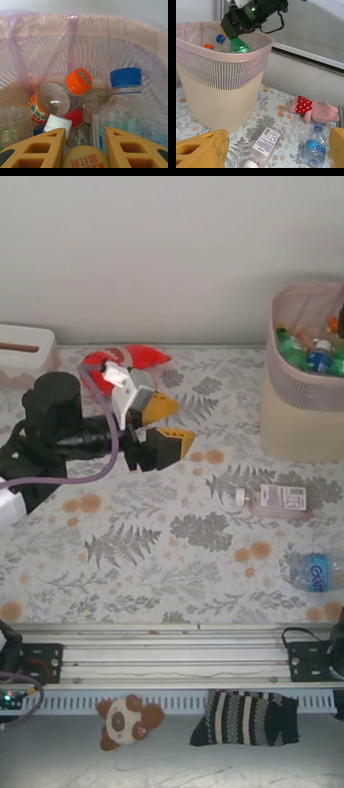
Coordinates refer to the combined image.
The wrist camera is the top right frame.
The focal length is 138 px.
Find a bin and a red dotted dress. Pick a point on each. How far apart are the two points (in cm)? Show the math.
Bin: pixel (218, 80), depth ≈ 32.0 cm
Red dotted dress: pixel (303, 105), depth ≈ 59.0 cm
Gap in the image plane ≈ 27.1 cm
Depth gap = 59.0 - 32.0 = 27.0 cm
Total distance = sqrt(gap in the image plane^2 + depth gap^2) = sqrt(27.1^2 + 27.0^2) = 38.3 cm
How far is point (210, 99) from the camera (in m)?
0.360
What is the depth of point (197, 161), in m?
0.061
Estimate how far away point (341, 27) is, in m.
0.615
